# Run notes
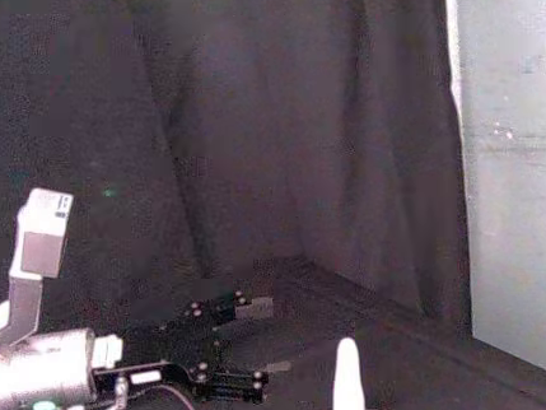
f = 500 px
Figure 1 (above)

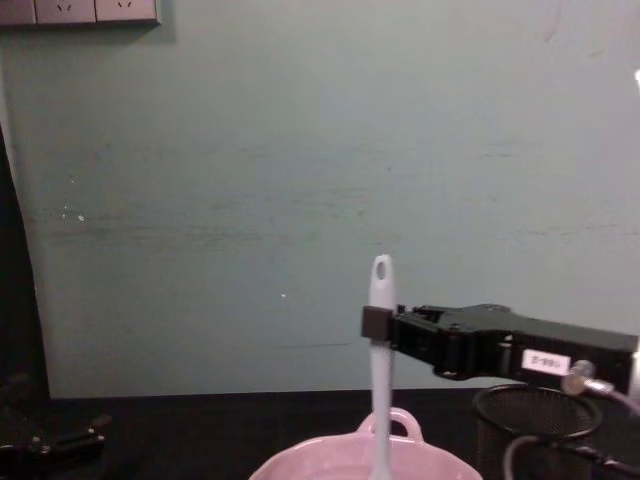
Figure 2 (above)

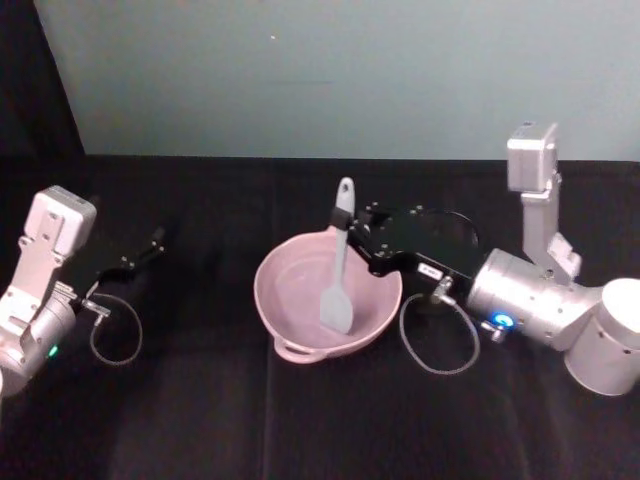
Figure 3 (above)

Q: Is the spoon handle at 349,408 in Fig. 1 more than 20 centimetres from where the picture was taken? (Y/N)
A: N
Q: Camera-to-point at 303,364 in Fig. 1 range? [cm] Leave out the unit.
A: 54.8
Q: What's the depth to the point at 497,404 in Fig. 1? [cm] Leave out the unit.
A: 43.5
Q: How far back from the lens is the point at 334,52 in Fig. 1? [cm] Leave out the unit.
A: 78.4
